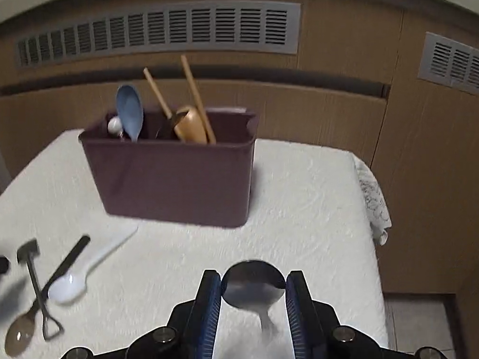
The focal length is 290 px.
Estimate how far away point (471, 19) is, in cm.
28.7
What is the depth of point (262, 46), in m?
0.392
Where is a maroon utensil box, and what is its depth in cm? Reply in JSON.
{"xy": [176, 181], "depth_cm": 28.7}
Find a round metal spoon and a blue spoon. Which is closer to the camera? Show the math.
Round metal spoon: at (253, 286), depth ≈ 13.5 cm
Blue spoon: at (129, 99), depth ≈ 30.8 cm
Comparison: 13.5 < 30.8
Answer: round metal spoon
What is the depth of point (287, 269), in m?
0.284
